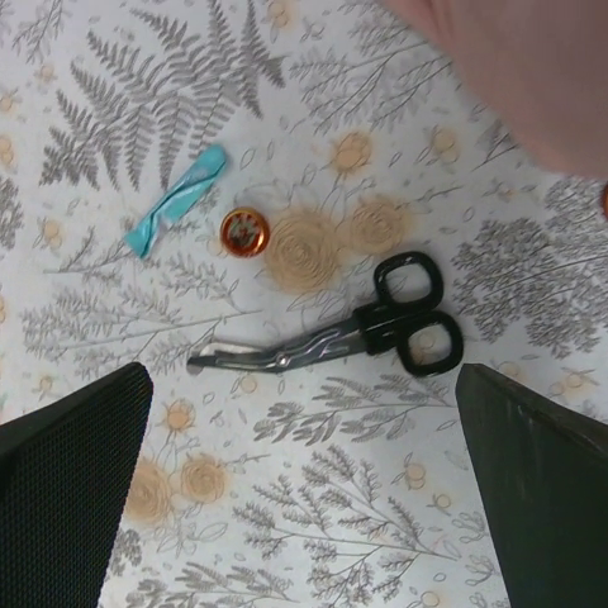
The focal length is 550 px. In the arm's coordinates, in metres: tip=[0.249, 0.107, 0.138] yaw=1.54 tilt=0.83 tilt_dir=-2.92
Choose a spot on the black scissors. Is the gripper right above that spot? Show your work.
Black scissors: pixel (378, 329)
Going straight down, the gripper lands at: (374, 326)
Gap right in the image ≈ 0.002 m
Gap up in the image ≈ -0.002 m
Image right, in the arm's axes = (cos(yaw), sin(yaw)) = (cos(1.54), sin(1.54)) = (0.031, 1.000)
Image up, in the arm's axes = (-sin(yaw), cos(yaw)) = (-1.000, 0.031)
Move = gap right * image right + gap up * image up = 0.002 * (0.031, 1.000) + (-0.002) * (-1.000, 0.031) = (0.002, 0.002) m
New position = tip + move = (0.249, 0.107) + (0.002, 0.002) = (0.251, 0.109) m
Distance to move = sqrt(0.002^2 + 0.002^2) = 0.003 m
Lined up (within 0.02 m)? 0.003 < 0.02, so yes
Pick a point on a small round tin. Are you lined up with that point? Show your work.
Small round tin: pixel (243, 228)
Going straight down, the gripper lands at: (374, 326)
Gap right in the image ≈ -0.068 m
Gap up in the image ≈ 0.050 m
Image right, in the arm's axes = (cos(yaw), sin(yaw)) = (cos(1.54), sin(1.54)) = (0.031, 1.000)
Image up, in the arm's axes = (-sin(yaw), cos(yaw)) = (-1.000, 0.031)
Move = gap right * image right + gap up * image up = -0.068 * (0.031, 1.000) + 0.050 * (-1.000, 0.031) = (-0.052, -0.066) m
New position = tip + move = (0.249, 0.107) + (-0.052, -0.066) = (0.197, 0.041) m
Distance to move = sqrt((-0.052)^2 + (-0.066)^2) = 0.084 m
Lined up (within 0.02 m)? 0.084 >= 0.02, so no
